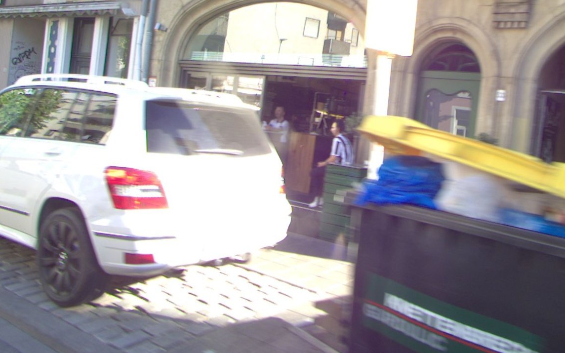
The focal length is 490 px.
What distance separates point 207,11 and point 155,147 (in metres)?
6.48

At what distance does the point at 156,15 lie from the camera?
9975 millimetres

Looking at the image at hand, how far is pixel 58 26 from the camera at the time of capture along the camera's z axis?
1204 centimetres

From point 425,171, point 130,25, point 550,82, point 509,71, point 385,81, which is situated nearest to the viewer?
point 425,171

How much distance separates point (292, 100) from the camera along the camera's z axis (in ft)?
45.7

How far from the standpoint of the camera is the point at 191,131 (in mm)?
3721

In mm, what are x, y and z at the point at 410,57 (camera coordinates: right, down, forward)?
(889, -798, 3276)

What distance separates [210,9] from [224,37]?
2.27 meters

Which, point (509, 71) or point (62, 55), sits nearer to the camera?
point (509, 71)

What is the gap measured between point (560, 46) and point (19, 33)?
12995 millimetres

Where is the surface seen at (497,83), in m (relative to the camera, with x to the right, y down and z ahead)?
(2.83, -1.17, 6.08)

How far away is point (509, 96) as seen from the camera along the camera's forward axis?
5992 millimetres

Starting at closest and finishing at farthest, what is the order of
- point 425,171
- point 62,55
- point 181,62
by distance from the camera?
point 425,171 < point 181,62 < point 62,55

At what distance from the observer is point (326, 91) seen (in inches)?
408

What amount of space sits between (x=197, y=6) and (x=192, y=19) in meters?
0.29

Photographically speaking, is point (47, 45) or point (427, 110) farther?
point (47, 45)

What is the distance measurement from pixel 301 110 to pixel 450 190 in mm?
12256

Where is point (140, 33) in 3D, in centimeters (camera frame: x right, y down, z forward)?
(-284, -279, 1005)

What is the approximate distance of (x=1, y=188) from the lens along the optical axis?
4.37 metres

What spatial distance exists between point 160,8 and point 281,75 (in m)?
3.22

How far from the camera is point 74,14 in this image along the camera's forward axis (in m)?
11.2

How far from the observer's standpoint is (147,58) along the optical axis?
1002 centimetres

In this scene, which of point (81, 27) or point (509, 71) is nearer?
point (509, 71)
